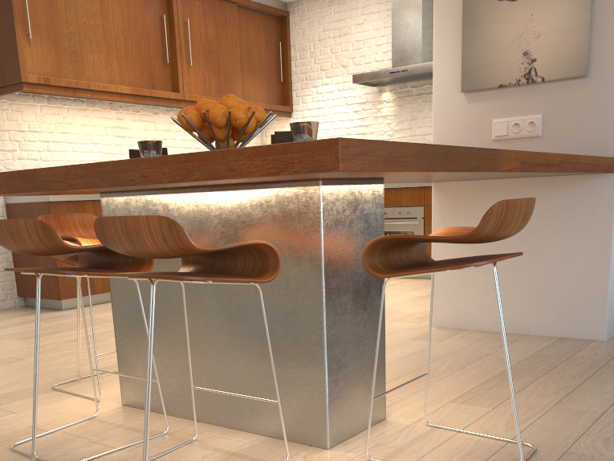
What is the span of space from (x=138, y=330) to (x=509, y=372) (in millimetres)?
1404

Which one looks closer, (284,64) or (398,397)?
(398,397)

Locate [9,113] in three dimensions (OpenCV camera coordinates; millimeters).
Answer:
(-2386, -915, 5849)

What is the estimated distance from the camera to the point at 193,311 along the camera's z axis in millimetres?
2479

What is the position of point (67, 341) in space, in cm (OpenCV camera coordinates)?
(-147, 67, 419)

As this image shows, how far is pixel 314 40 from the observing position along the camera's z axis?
7.94 meters

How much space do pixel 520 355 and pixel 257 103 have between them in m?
4.91

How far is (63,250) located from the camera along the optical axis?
2.15m

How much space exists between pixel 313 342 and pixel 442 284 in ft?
7.11

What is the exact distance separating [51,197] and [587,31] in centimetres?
377

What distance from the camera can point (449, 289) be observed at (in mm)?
4172

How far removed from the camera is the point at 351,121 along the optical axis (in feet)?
25.3

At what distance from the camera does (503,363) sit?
325cm

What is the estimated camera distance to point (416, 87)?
23.9ft

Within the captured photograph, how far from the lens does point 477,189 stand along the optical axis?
13.3ft

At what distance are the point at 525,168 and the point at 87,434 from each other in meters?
1.81

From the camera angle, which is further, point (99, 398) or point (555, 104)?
point (555, 104)

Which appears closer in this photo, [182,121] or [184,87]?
[182,121]

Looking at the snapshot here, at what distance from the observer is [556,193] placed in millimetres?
3803

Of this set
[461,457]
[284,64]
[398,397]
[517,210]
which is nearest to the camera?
[517,210]

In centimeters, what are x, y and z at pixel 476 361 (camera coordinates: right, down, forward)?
(81, 62, 332)

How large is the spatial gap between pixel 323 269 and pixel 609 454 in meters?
1.03

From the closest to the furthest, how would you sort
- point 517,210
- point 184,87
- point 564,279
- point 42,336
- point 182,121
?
1. point 517,210
2. point 182,121
3. point 564,279
4. point 42,336
5. point 184,87
